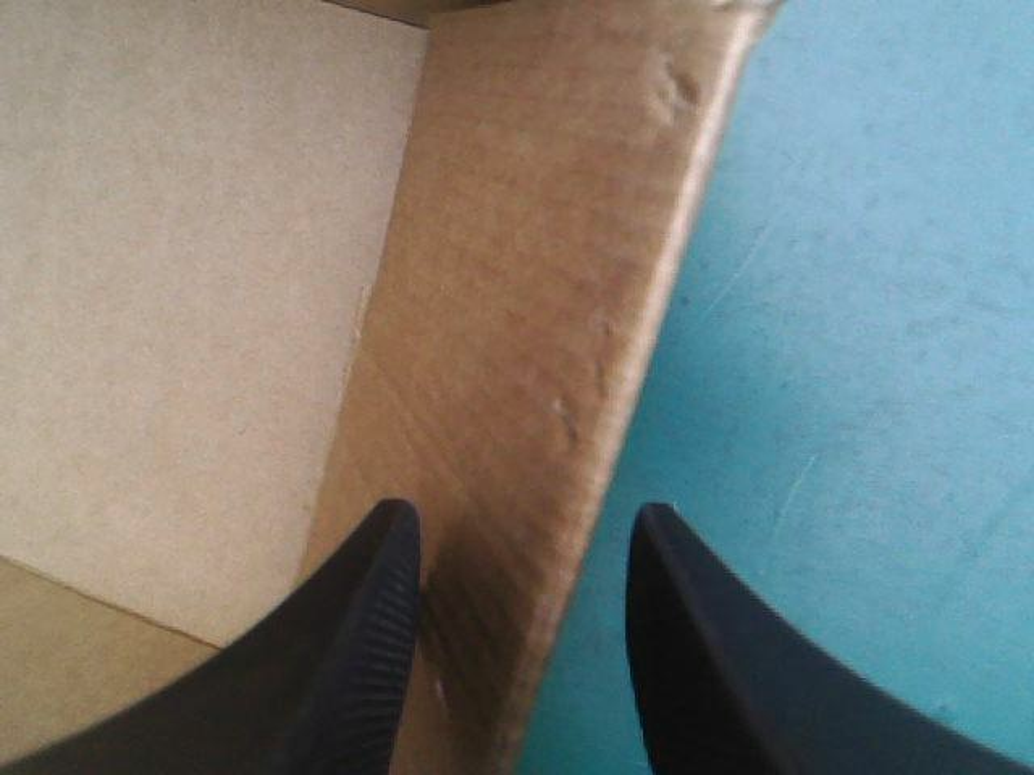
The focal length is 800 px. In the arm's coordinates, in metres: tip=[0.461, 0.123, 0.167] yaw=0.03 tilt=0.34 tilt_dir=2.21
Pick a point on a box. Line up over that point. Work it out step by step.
Box: pixel (335, 259)
Going straight down, the gripper lands at: (524, 559)
Gap right in the picture ≈ -0.064 m
Gap up in the picture ≈ 0.047 m
Picture right, in the arm's axes = (cos(yaw), sin(yaw)) = (cos(0.03), sin(0.03)) = (1.000, 0.030)
Picture up, in the arm's axes = (-sin(yaw), cos(yaw)) = (-0.030, 1.000)
Move = gap right * picture right + gap up * picture up = -0.064 * (1.000, 0.030) + 0.047 * (-0.030, 1.000) = (-0.065, 0.045) m
Target = tip + move = (0.461, 0.123) + (-0.065, 0.045) = (0.396, 0.168) m
Length of the move = sqrt((-0.065)^2 + 0.045^2) = 0.079 m
Lined up before moving (within 0.02 m)? 0.079 >= 0.02, so no
